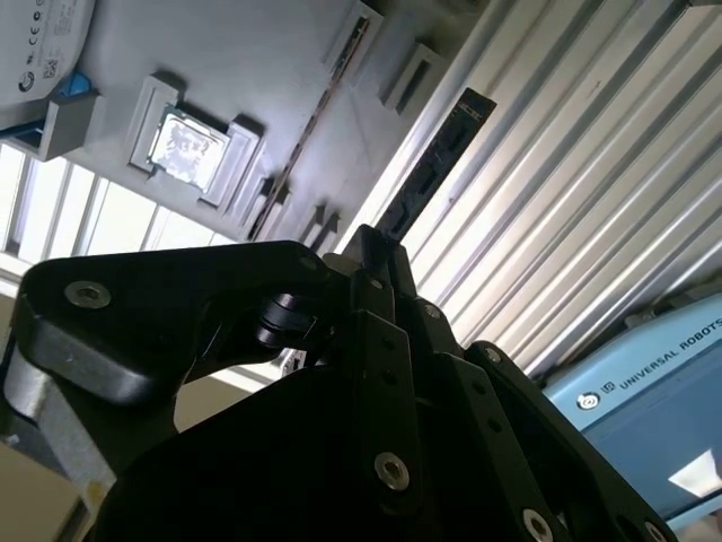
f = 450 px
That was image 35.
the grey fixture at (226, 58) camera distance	23.7 centimeters.
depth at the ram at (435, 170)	13.8 centimeters.
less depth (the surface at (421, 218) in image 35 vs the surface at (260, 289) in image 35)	The surface at (260, 289) in image 35.
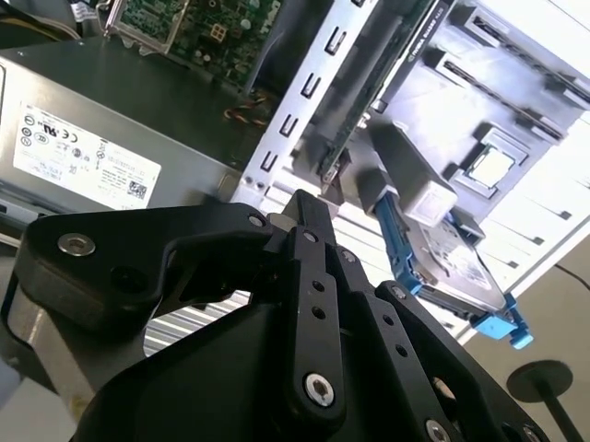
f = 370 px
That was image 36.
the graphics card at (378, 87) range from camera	26.1 centimeters.
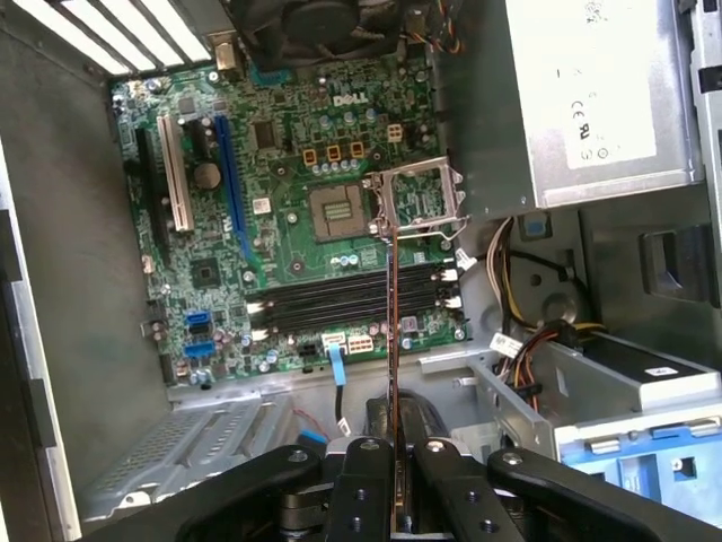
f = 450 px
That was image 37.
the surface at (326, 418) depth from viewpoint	37.2 centimeters.
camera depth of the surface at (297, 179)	34.7 centimeters.
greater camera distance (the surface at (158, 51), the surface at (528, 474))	The surface at (158, 51).
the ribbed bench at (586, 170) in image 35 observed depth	27.7 centimeters.
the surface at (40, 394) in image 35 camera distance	7.0 centimeters.
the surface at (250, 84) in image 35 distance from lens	24.3 centimeters.
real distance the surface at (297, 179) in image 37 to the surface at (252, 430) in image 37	18.6 centimeters.
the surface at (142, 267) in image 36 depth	7.4 centimeters.
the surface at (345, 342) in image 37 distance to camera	35.0 centimeters.
